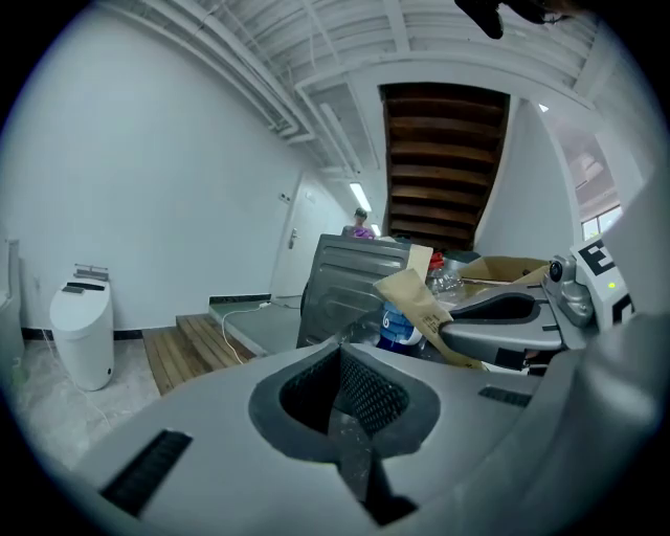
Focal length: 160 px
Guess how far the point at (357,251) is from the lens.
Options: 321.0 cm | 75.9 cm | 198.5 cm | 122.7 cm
75.9 cm
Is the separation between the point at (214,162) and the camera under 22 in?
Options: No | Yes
No
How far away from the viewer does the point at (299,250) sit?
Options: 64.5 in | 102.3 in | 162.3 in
102.3 in
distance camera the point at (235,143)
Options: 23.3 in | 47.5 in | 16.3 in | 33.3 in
47.5 in
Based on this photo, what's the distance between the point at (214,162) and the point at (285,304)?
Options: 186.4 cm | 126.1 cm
186.4 cm
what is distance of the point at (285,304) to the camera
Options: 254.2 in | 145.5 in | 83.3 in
83.3 in
